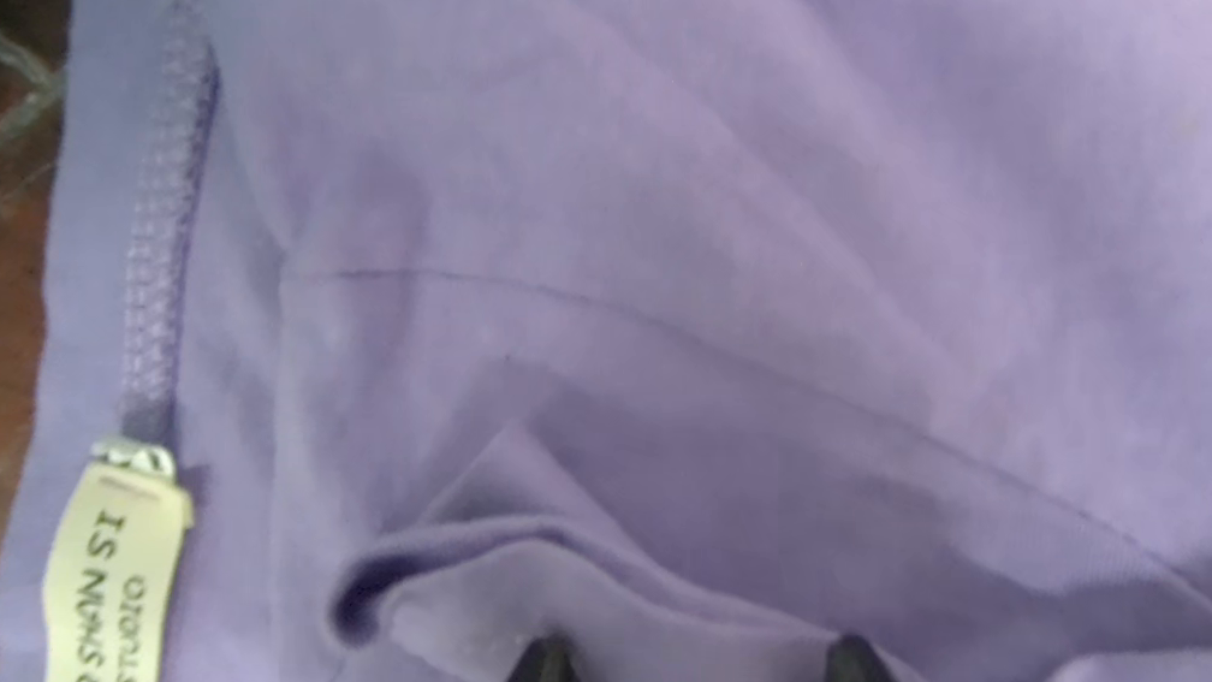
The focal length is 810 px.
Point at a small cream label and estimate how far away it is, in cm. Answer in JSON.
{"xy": [128, 514], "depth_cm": 10.7}
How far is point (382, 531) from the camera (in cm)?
10.3
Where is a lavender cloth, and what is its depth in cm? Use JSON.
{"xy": [1177, 303], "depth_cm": 9.0}
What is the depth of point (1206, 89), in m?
0.089
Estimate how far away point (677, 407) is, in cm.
10.0
